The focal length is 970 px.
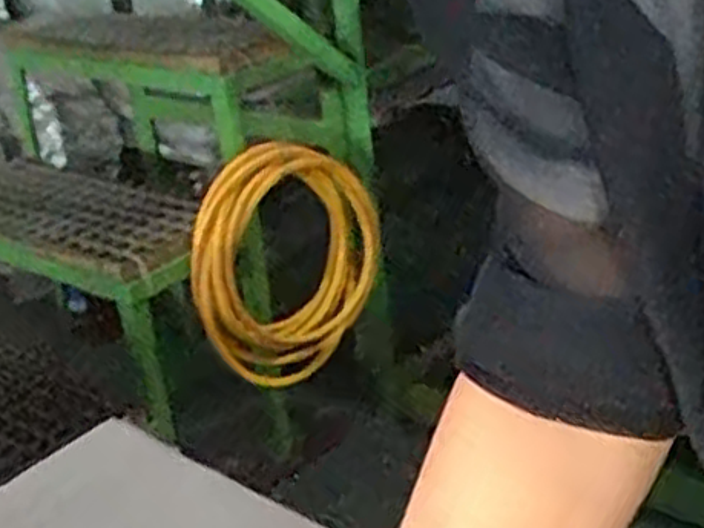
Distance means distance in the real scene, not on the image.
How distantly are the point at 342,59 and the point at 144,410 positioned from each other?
71.0 centimetres

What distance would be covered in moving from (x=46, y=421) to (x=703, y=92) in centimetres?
204.5

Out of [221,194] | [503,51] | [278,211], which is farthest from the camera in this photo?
[278,211]

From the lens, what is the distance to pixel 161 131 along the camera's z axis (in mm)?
2400

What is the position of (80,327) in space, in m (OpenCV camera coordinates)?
(-0.630, 0.148, 2.212)

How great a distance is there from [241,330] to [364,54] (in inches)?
20.66

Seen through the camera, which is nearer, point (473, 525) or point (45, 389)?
point (473, 525)

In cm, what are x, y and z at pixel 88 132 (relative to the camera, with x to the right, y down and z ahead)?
(-72.5, -36.1, 262.2)

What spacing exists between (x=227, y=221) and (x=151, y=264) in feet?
0.456

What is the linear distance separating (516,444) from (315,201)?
1.436m

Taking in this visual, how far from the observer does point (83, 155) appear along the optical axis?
8.448 ft

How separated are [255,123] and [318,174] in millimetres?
139

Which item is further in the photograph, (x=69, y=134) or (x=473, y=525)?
(x=69, y=134)

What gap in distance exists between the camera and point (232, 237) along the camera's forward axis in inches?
60.23

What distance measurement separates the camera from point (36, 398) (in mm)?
2069

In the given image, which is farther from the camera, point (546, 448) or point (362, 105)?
point (362, 105)

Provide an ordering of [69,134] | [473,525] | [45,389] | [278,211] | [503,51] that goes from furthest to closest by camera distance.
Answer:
1. [69,134]
2. [45,389]
3. [278,211]
4. [473,525]
5. [503,51]

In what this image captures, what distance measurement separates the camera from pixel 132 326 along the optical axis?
1.478m

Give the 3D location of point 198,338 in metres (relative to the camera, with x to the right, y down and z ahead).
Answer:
(-0.260, 0.126, 1.629)

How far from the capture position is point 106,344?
2.265 m

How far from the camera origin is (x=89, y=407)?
2.173 metres

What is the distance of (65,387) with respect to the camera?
84.56 inches

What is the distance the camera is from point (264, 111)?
166.8 centimetres
